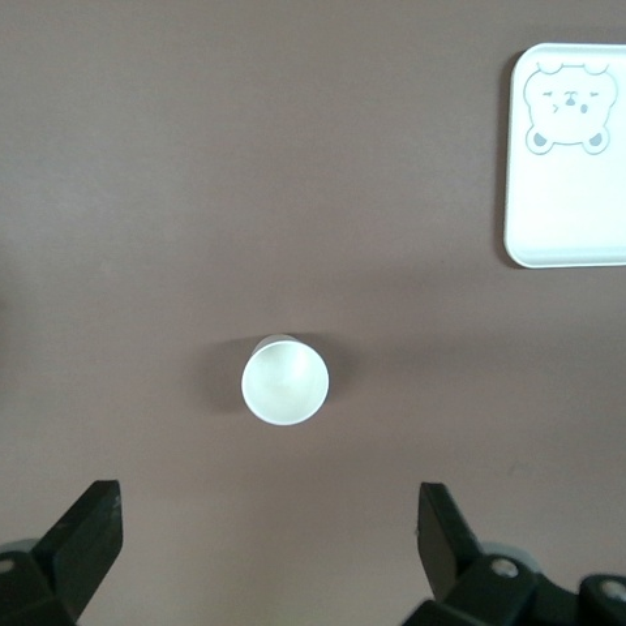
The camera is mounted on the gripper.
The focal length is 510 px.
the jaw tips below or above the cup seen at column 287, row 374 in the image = Below.
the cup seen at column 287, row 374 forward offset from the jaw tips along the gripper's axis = 28.3 cm.
